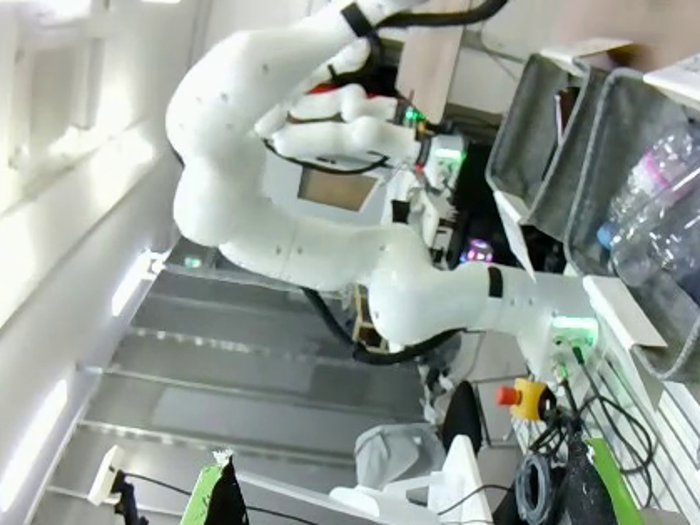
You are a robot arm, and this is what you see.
How much distance separates the camera from the spot at column 600, row 101? -> 0.60 meters
Can you tell me which is farther away, the spot at column 573, row 142 or the spot at column 246, row 393? -> the spot at column 246, row 393
Which one is more in the foreground, the spot at column 117, row 355 or the spot at column 430, row 72? -> the spot at column 430, row 72
Determine whether the spot at column 146, row 275 is located at a distance greater than 10 meters from the camera. (yes/no) -> no
Depth of the spot at column 268, row 15 from the viewer? -> 5.28 meters
I need the actual distance from the spot at column 430, row 72 to the spot at column 600, row 101, not the on-screen one. -> 1.57 meters
The spot at column 268, row 15 to the spot at column 246, row 393, how far? -> 3.36 meters
